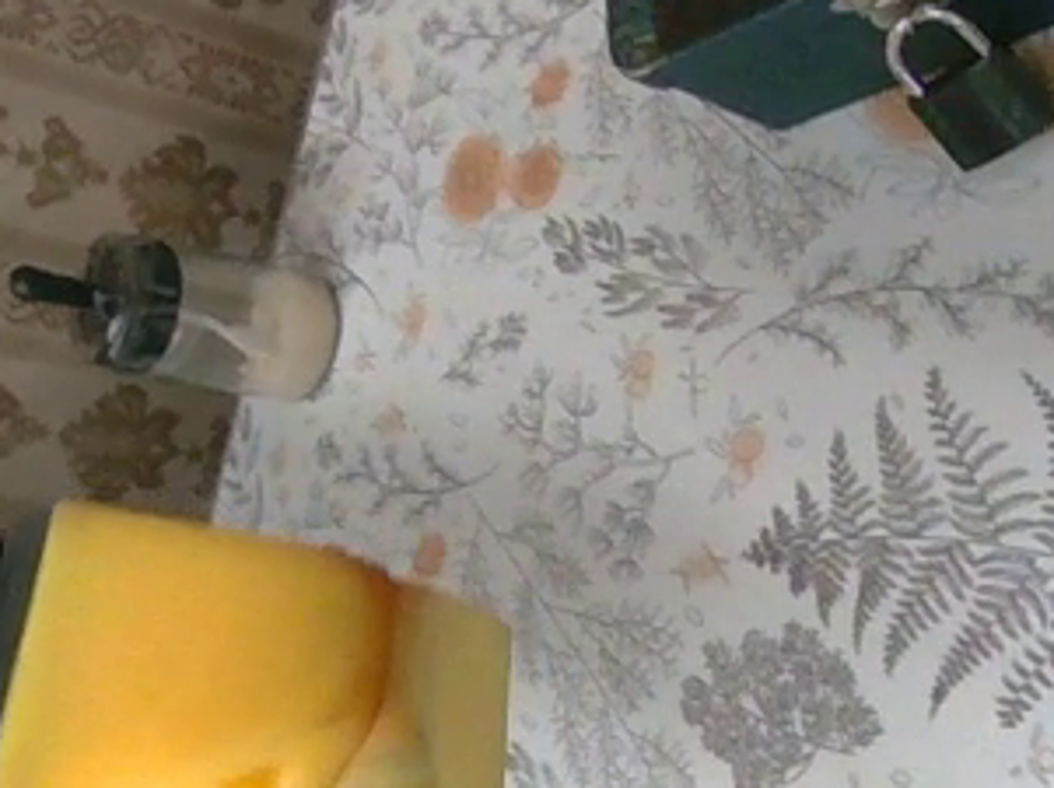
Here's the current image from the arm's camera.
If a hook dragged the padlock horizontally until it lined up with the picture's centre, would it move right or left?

left

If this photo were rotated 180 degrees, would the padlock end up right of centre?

no

